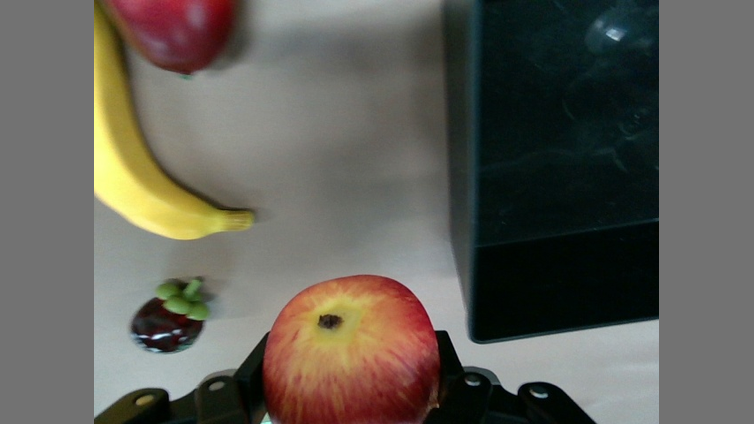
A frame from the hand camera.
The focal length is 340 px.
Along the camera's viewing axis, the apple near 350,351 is 10.6cm out.
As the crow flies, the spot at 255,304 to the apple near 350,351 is 29.5cm.
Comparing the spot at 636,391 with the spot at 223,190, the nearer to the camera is the spot at 223,190.
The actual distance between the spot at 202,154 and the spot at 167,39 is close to 10.4cm.
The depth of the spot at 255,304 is 36.8cm.
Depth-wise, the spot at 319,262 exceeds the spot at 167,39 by 16.1cm.
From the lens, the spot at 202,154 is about 26.7cm away.
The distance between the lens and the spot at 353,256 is 33.6cm.
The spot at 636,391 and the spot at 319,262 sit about 54.2cm from each other.
